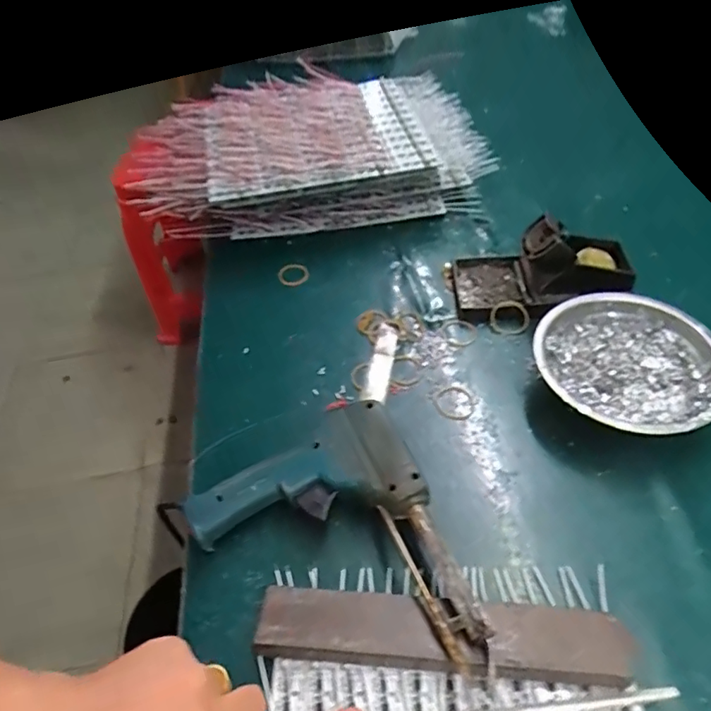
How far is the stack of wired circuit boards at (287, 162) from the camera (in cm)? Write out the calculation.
Opposite edges: (123, 186), (486, 141)
Actual size ~ 37.6 cm
Size in pixels = sqrt((486 - 123)**2 + (186 - 141)**2) = 366 px
Focal length ~ 530 px
Depth = focal length * actual size / size in pixels = 530 * 37.6 / 366 = 54.4 cm
